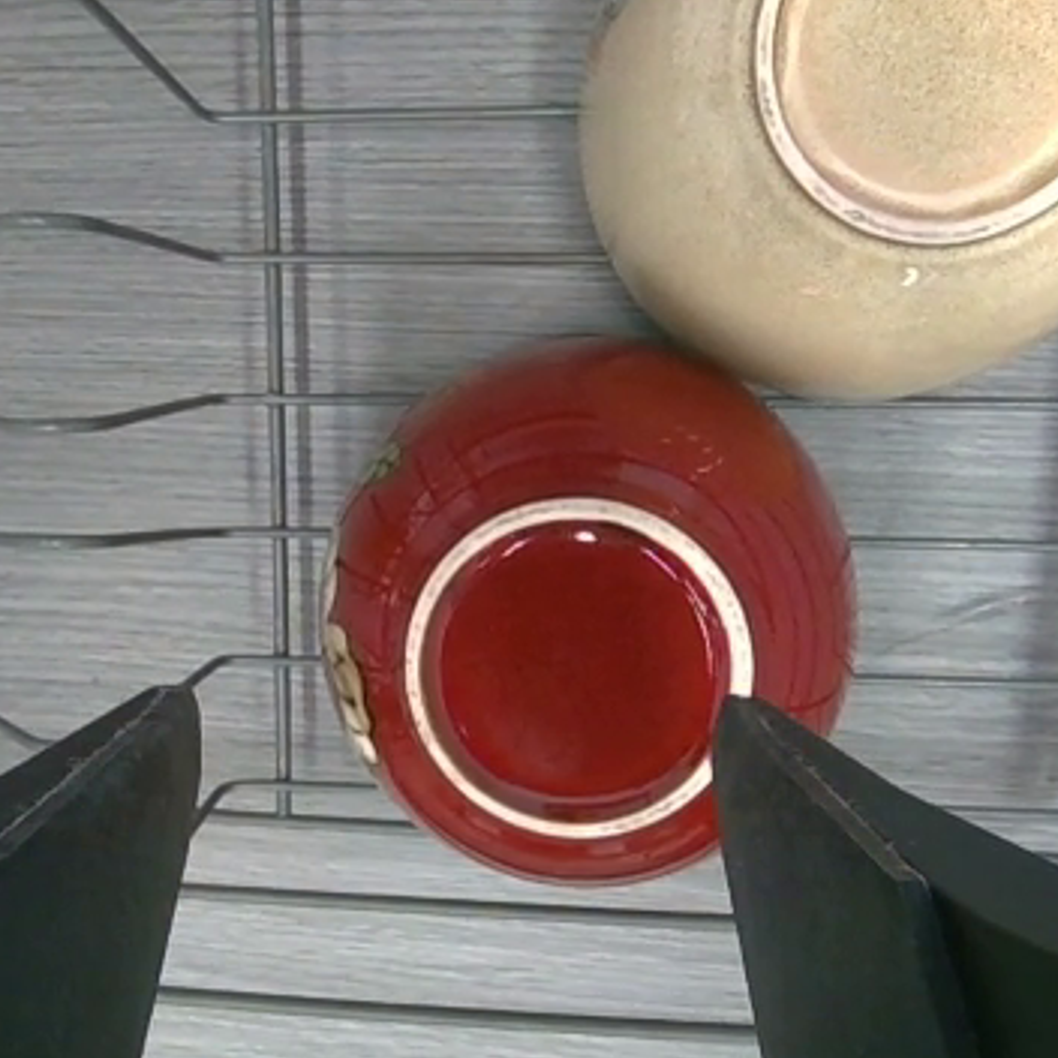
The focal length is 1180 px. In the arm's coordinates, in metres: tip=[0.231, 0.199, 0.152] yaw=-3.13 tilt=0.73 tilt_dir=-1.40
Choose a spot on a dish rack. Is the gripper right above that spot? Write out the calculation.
Dish rack: at (281, 166)
Spot straight below the gripper: (497, 645)
Error right in the picture ≈ -0.061 m
Error up in the picture ≈ 0.094 m
Picture right, in the arm's axes = (cos(yaw), sin(yaw)) = (cos(-3.13), sin(-3.13)) = (-1.000, -0.012)
Picture up, in the arm's axes = (-sin(yaw), cos(yaw)) = (0.012, -1.000)
Move = error right · picture right + error up · picture up = -0.061 · (-1.000, -0.012) + 0.094 · (0.012, -1.000) = (0.062, -0.093) m
Goal = tip + move = (0.231, 0.199) + (0.062, -0.093) = (0.293, 0.106) m
Length of the move = √(0.062² + (-0.093)²) = 0.112 m
Lined up (within 0.02 m)? 0.112 ≥ 0.02, so no
